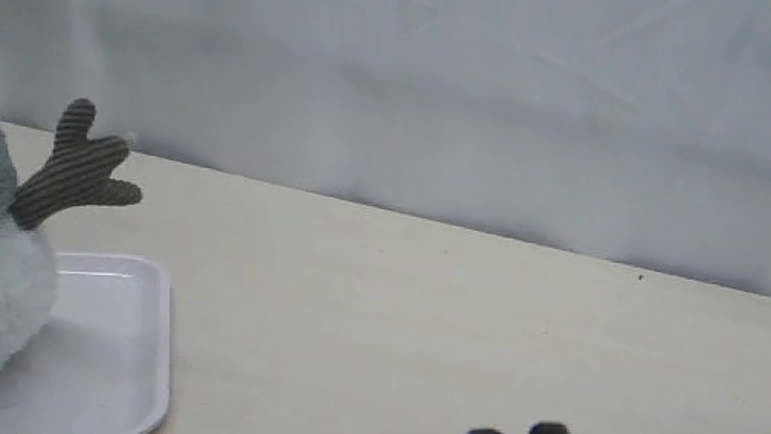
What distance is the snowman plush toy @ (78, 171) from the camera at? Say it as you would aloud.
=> Fifteen inches.
